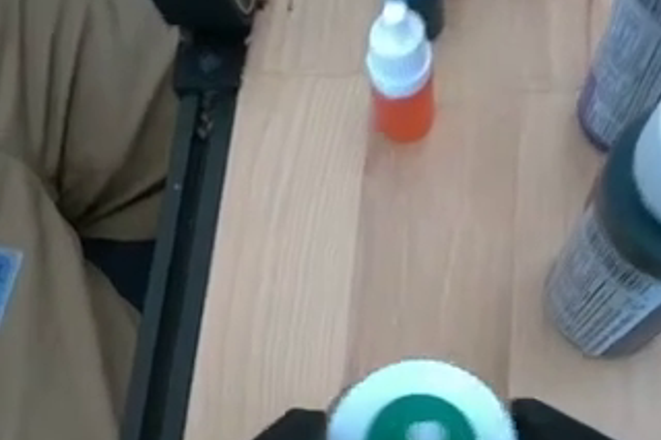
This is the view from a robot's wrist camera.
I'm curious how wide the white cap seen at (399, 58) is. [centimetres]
1.6 cm

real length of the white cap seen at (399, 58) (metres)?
0.024 m

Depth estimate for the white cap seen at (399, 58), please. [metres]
0.174 m

